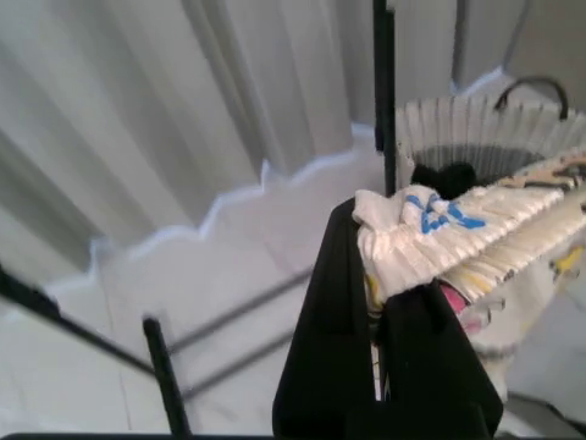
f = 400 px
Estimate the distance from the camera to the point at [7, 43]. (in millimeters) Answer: 885 mm
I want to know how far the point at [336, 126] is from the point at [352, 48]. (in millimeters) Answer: 270 mm
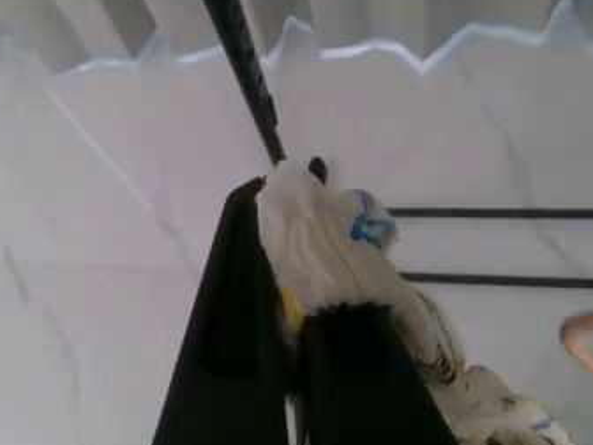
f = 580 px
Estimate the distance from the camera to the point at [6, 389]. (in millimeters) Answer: 1196 mm
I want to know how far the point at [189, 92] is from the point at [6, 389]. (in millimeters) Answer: 838 mm
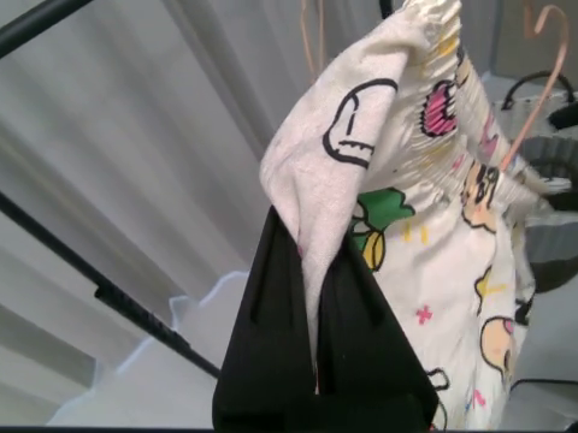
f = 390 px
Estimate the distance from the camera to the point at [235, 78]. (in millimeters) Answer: 1172 mm
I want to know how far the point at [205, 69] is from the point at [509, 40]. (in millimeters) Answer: 1329 mm
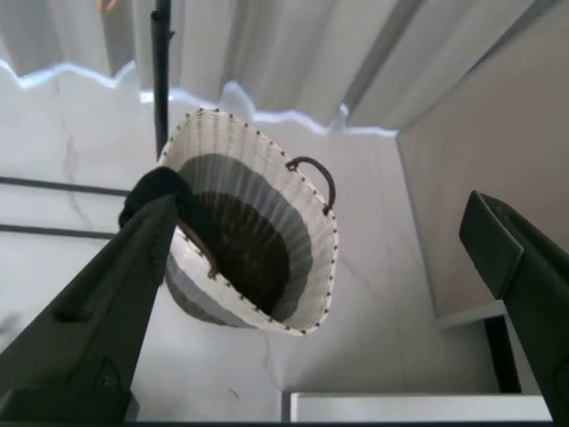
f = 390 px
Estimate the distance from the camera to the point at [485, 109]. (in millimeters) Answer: 1238 mm
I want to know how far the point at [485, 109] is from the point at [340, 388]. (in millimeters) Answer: 1001 mm
